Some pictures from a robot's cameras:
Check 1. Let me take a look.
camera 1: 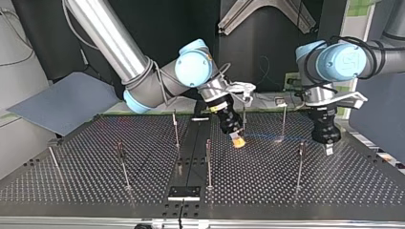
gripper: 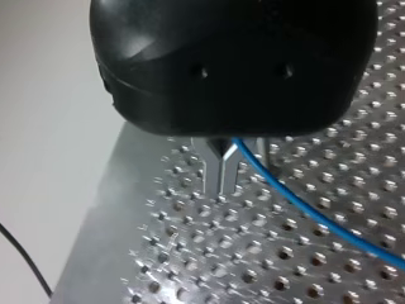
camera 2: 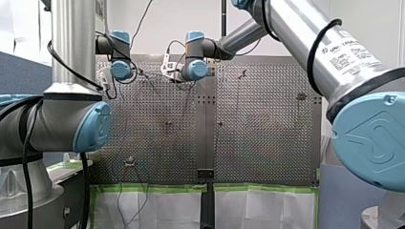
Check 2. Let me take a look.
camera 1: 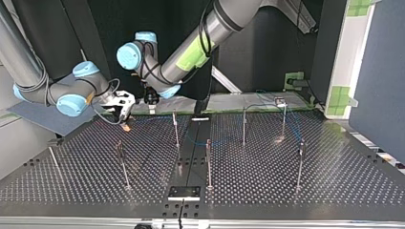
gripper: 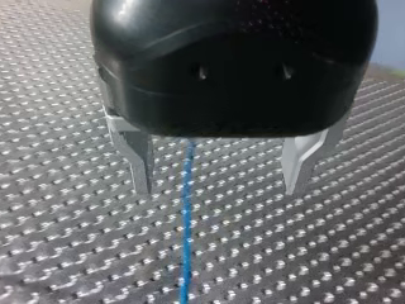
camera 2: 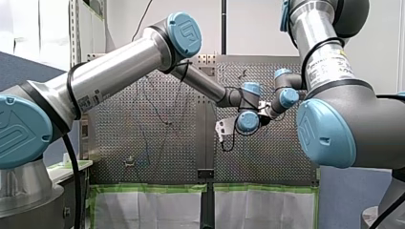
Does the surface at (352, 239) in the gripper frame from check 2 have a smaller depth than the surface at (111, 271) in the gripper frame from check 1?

No.

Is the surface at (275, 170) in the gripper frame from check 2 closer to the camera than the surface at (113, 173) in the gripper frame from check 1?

No.

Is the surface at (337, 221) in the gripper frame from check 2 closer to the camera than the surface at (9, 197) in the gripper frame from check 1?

No.

